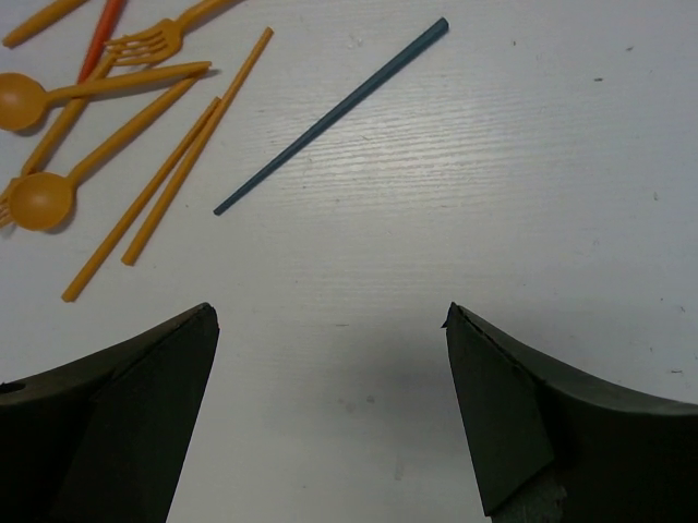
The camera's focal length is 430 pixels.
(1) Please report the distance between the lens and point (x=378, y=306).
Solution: 28 centimetres.
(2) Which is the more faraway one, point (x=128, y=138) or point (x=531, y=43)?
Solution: Point (x=128, y=138) lies farther out.
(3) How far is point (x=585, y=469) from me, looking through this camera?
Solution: 6 centimetres, roughly.
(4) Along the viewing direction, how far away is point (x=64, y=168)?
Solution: Looks like 31 centimetres.
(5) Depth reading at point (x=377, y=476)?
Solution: Approximately 29 centimetres.
